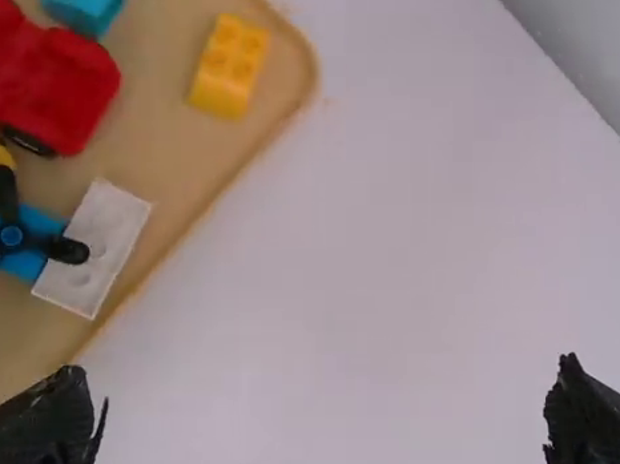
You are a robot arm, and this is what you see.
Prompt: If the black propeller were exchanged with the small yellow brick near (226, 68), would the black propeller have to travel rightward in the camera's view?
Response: yes

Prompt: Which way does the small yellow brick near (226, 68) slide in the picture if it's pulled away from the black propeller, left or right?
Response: right

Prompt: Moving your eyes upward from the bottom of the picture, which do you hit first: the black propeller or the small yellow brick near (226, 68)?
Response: the black propeller

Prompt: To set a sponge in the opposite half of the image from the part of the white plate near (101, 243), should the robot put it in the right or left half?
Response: right

